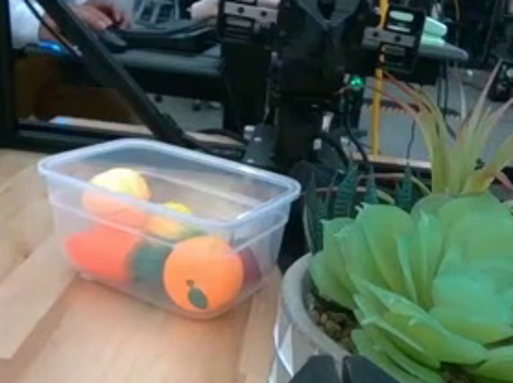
Could a parallel gripper set to 20 mm close around the fruit at pixel (205,266)? Write 1 for yes and 0 for no.
0
How far back from the lens is the fruit at pixel (205,266)? Give it in mm. No need to be exact. Leave out the unit.
402
